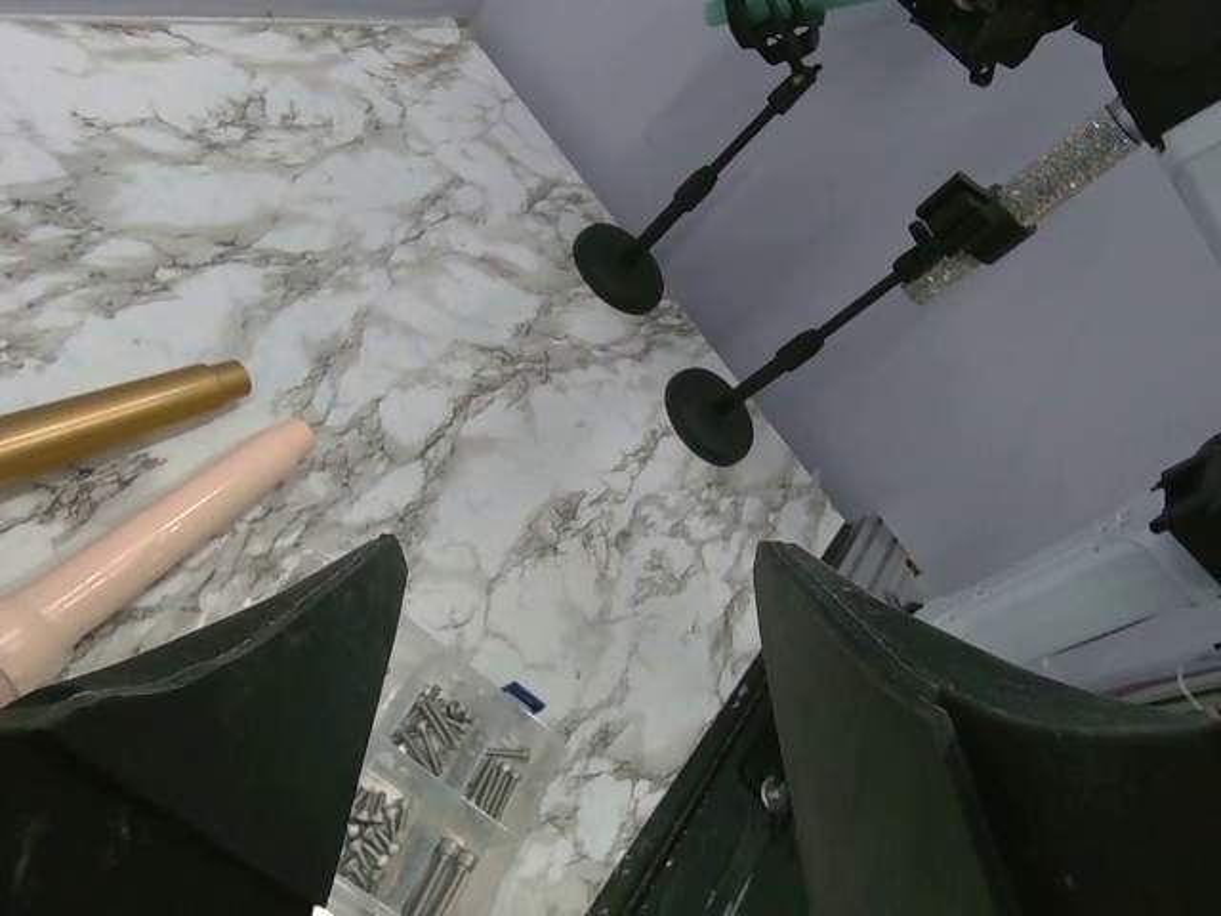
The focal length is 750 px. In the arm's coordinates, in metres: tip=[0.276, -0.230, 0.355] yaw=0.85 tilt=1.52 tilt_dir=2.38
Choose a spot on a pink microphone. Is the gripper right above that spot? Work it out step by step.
Pink microphone: at (58, 609)
Where the gripper would land: (221, 827)
Offset right in the picture ≈ -0.102 m
Offset up in the picture ≈ 0.075 m
Picture right, in the arm's axes = (cos(yaw), sin(yaw)) = (cos(0.85), sin(0.85)) = (0.660, 0.751)
Picture up, in the arm's axes = (-sin(yaw), cos(yaw)) = (-0.751, 0.660)
Move = offset right × picture right + offset up × picture up = -0.102 × (0.660, 0.751) + 0.075 × (-0.751, 0.660) = (-0.124, -0.027) m
Goal = tip + move = (0.276, -0.230) + (-0.124, -0.027) = (0.152, -0.257) m
Distance to move = √((-0.124)² + (-0.027)²) = 0.127 m
Lined up (within 0.02 m)? 0.127 ≥ 0.02, so no
